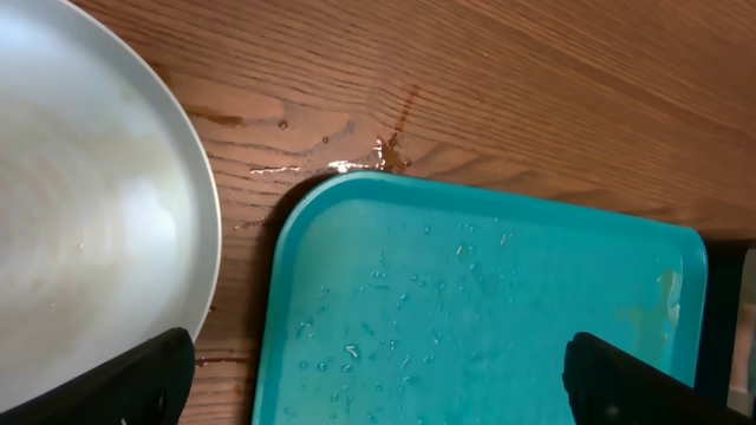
What's the left-right separation from the fingertips to the light blue plate at (442, 282)? Right by 40 millimeters.
Along the direction of approach, how far does the light blue plate at (442, 282) lie ahead of the tips? Around 130 millimeters.
